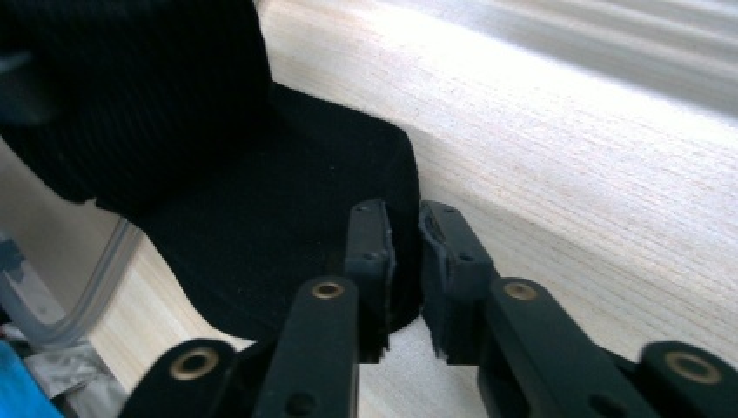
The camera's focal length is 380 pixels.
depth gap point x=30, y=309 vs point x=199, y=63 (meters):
0.08
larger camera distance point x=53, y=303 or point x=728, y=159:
point x=53, y=303
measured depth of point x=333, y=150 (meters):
0.12
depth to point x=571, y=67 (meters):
0.12
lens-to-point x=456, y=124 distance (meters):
0.13
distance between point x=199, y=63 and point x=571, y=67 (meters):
0.12
